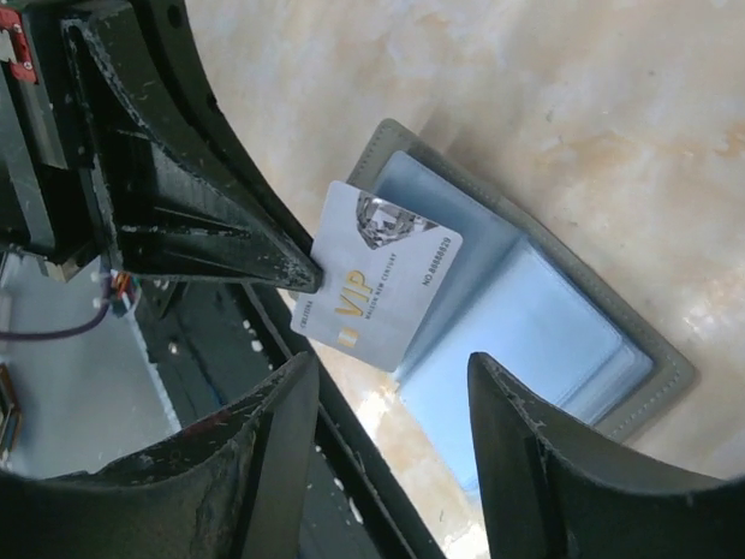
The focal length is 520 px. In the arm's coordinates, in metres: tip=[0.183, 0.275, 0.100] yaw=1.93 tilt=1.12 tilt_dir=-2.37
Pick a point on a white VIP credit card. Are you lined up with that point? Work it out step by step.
White VIP credit card: at (382, 251)
Where the gripper would land, going straight down: (530, 357)
Offset right in the image ~ -0.039 m
Offset up in the image ~ 0.041 m
Image right, in the arm's axes = (cos(yaw), sin(yaw)) = (cos(1.93), sin(1.93)) = (-0.352, 0.936)
Image up, in the arm's axes = (-sin(yaw), cos(yaw)) = (-0.936, -0.352)
Move = offset right * image right + offset up * image up = -0.039 * (-0.352, 0.936) + 0.041 * (-0.936, -0.352) = (-0.025, -0.051) m
New position = tip + move = (0.183, 0.275) + (-0.025, -0.051) = (0.158, 0.224) m
Length of the move = sqrt((-0.025)**2 + (-0.051)**2) = 0.057 m
Lined up (within 0.02 m)? 0.057 >= 0.02, so no
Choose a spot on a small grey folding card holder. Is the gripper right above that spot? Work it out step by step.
Small grey folding card holder: at (528, 309)
Where the gripper would land, going straight down: (530, 357)
Offset right in the image ~ 0.006 m
Offset up in the image ~ 0.019 m
Image right, in the arm's axes = (cos(yaw), sin(yaw)) = (cos(1.93), sin(1.93)) = (-0.352, 0.936)
Image up, in the arm's axes = (-sin(yaw), cos(yaw)) = (-0.936, -0.352)
Move = offset right * image right + offset up * image up = 0.006 * (-0.352, 0.936) + 0.019 * (-0.936, -0.352) = (-0.020, -0.001) m
New position = tip + move = (0.183, 0.275) + (-0.020, -0.001) = (0.163, 0.274) m
Length of the move = sqrt((-0.020)**2 + (-0.001)**2) = 0.02002 m
Lined up (within 0.02 m)? 0.02002 >= 0.02, so no
